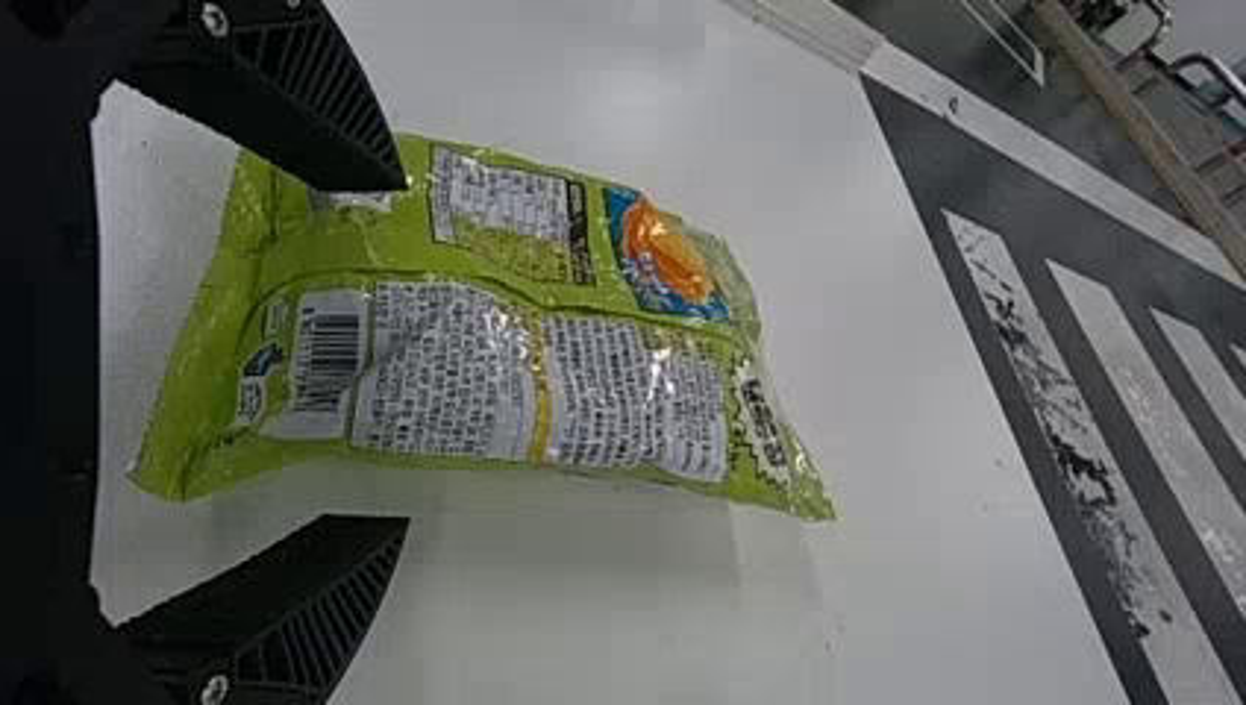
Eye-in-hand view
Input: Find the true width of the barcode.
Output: 1.8 cm
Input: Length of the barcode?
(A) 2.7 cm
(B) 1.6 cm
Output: (A) 2.7 cm
